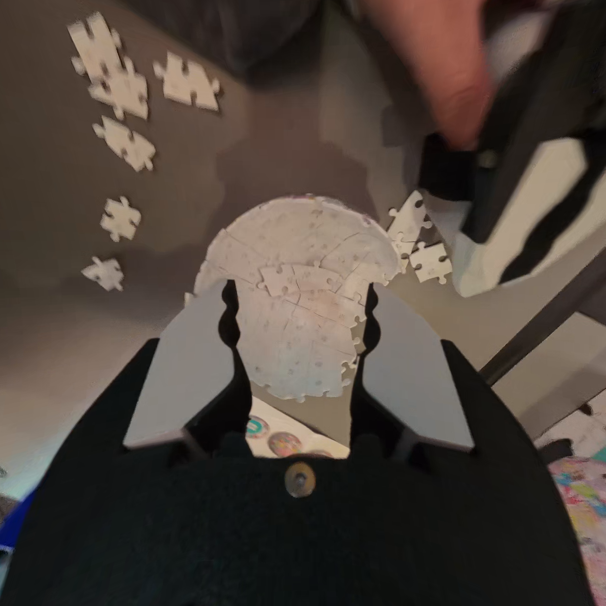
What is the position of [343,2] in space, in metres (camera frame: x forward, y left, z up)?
(0.155, -0.024, 0.182)

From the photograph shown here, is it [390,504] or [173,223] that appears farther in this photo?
[173,223]

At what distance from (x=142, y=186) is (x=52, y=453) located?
0.446m

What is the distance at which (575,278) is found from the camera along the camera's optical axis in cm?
20.5

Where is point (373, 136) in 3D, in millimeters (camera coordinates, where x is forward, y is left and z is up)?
(181, -51, 118)

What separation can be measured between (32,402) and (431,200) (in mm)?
515

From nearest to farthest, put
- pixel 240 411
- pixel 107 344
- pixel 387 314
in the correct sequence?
pixel 240 411 < pixel 387 314 < pixel 107 344

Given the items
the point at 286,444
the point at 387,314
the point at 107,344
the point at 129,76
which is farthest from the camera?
the point at 286,444

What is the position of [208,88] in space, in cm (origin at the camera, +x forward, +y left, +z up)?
(17.7, 6.5, 14.9)

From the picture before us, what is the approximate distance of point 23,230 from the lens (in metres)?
0.238

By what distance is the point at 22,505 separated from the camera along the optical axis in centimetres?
32.9

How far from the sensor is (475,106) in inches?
4.02

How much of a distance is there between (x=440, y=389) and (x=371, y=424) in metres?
0.022

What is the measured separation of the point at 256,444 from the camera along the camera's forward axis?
1.083ft

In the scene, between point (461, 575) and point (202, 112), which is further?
point (202, 112)

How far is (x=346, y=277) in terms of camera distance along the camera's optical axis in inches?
7.43

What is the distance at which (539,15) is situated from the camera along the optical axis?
10.2cm

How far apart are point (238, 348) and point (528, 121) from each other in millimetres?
177

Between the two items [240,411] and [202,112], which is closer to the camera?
[240,411]

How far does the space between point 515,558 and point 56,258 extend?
35.1 cm

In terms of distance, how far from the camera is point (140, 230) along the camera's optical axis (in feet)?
0.745

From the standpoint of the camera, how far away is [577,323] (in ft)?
0.725

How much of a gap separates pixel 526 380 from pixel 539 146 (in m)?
0.252
